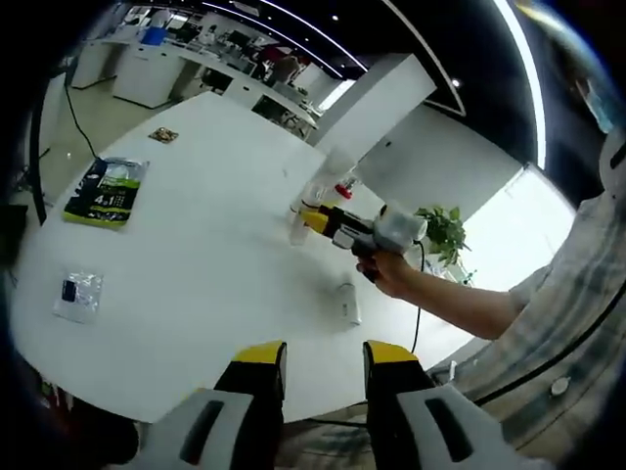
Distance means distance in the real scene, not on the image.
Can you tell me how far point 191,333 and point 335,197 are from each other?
0.334 metres

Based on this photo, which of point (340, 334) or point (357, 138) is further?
point (357, 138)

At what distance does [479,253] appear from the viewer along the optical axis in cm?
188.5

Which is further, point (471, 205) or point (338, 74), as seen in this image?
point (338, 74)

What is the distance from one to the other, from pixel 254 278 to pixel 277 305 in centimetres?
5.0

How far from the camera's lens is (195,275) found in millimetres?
215

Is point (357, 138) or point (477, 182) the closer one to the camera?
point (477, 182)

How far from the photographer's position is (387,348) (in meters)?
0.093

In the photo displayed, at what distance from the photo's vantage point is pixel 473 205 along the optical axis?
6.639 ft

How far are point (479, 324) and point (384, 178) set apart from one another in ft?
10.502

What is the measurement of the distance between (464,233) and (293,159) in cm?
97.1

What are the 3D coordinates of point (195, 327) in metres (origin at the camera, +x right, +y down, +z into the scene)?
(-0.135, 0.085, 0.178)

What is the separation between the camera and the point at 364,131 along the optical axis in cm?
247.9

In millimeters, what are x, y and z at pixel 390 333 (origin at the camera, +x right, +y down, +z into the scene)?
(155, 194, 422)

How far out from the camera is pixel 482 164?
1.963 meters

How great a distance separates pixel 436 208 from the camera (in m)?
1.110

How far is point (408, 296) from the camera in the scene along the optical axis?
1.071 ft
